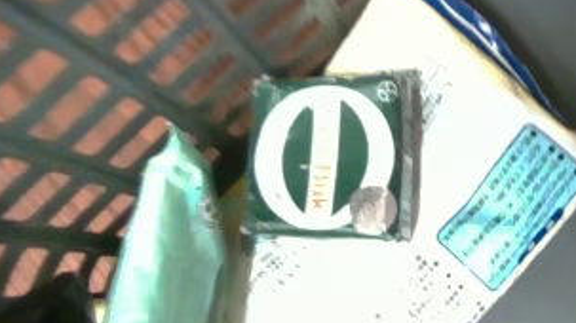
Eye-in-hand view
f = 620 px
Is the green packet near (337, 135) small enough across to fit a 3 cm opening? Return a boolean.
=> false
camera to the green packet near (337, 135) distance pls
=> The camera is 24.0 cm from the green packet near (337, 135).
